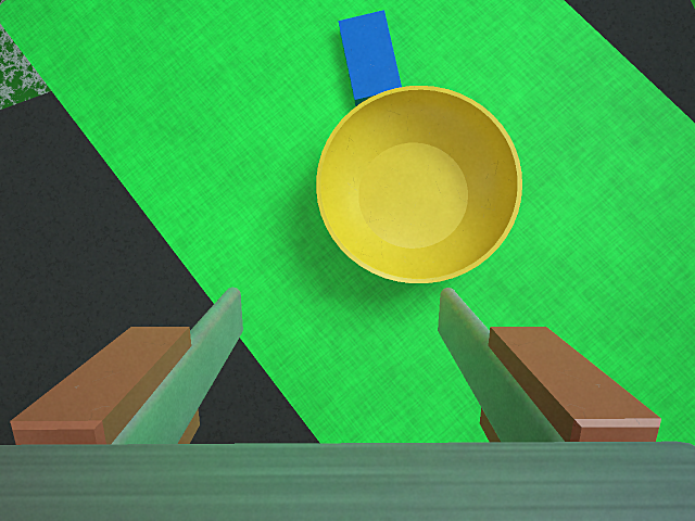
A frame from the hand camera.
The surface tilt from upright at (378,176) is 90 degrees.
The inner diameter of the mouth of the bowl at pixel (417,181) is 11.7 centimetres.
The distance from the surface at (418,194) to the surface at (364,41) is 11.7 centimetres.
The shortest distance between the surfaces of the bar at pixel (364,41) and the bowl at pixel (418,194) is 2.3 centimetres.
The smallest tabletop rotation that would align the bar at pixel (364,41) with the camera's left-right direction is 79 degrees.
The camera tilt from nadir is 8 degrees.
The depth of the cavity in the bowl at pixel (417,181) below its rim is 2.8 centimetres.
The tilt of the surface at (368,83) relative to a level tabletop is 0 degrees.
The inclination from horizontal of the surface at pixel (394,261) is 43 degrees.
